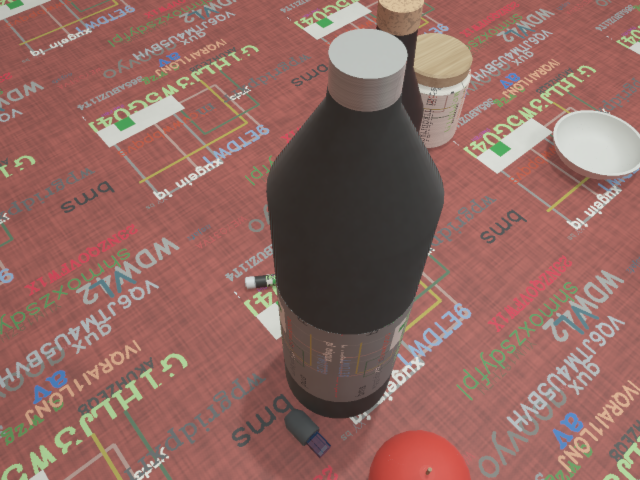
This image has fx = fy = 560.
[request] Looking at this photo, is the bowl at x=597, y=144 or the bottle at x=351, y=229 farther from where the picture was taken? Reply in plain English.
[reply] The bowl is the farther one.
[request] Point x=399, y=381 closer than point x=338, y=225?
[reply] Nope
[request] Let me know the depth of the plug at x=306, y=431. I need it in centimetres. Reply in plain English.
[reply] Close to 42.6 cm.
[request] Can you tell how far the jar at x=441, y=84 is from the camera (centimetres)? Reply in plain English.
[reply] Its depth is about 53.8 cm.
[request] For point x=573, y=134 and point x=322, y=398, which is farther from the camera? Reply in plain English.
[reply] Point x=573, y=134 is the more distant one.
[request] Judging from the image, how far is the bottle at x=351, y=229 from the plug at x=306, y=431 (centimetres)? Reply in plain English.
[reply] Best guess: 23.4 cm.
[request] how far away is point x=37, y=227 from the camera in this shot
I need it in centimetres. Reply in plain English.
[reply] Depth: 54.8 cm.
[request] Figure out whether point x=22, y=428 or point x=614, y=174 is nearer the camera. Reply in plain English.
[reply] Closer: point x=22, y=428
